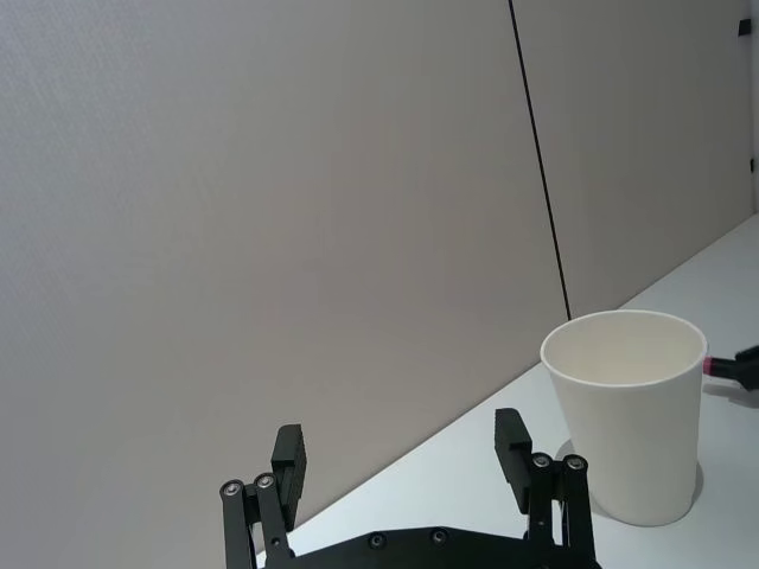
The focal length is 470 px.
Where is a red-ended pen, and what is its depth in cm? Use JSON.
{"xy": [741, 368], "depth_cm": 34.1}
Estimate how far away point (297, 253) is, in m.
0.339
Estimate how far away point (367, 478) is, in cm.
39.5
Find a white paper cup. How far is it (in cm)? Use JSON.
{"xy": [623, 366], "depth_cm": 31.2}
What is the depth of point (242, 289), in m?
0.322
